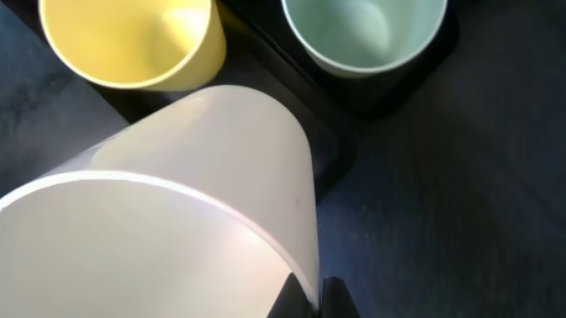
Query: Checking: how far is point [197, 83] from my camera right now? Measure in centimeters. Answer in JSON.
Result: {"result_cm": 24.2}
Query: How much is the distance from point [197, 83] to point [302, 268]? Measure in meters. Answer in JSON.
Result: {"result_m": 0.185}
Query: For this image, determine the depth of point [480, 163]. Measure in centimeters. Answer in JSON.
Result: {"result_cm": 25.9}
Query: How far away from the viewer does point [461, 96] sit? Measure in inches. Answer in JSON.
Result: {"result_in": 10.2}
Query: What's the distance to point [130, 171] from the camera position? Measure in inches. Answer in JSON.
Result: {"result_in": 2.7}
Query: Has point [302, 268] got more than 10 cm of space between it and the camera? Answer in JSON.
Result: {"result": false}
